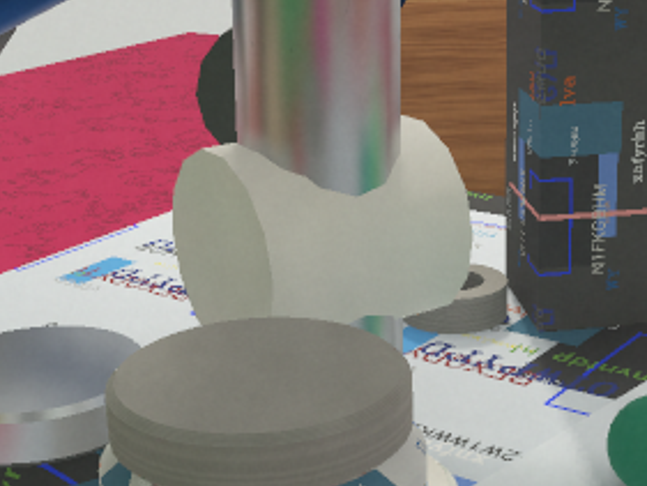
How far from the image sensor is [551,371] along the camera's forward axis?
654 mm

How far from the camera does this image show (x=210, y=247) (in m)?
0.443

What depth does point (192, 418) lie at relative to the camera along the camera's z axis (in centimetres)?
28.7

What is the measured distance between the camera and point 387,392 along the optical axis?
11.59 inches

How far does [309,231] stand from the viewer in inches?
16.39

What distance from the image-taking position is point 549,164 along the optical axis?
673 mm
